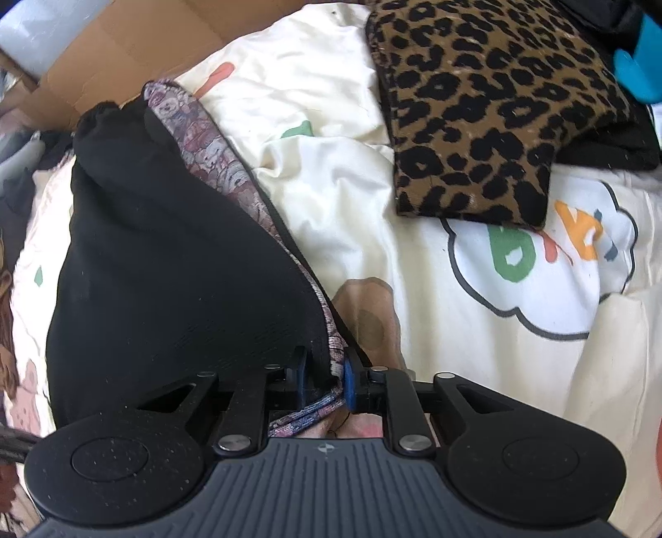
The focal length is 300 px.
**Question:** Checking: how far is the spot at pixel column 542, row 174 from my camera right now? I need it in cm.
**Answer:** 14 centimeters.

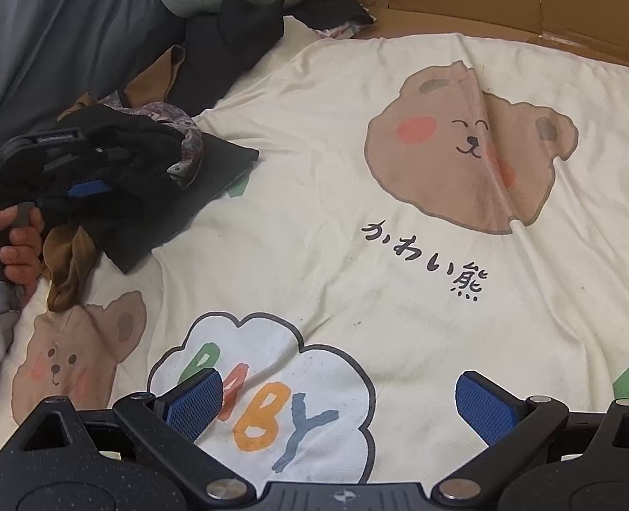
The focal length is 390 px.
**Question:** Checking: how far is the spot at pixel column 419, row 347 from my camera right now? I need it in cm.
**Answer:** 23 centimeters.

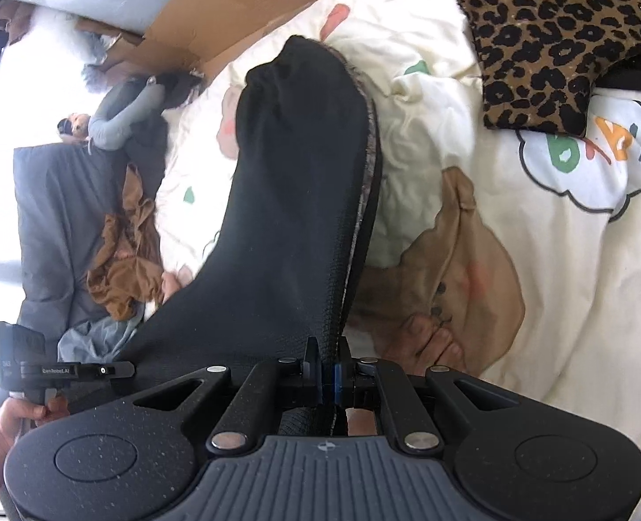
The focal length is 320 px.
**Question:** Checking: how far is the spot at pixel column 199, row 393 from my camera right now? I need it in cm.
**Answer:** 7 centimeters.

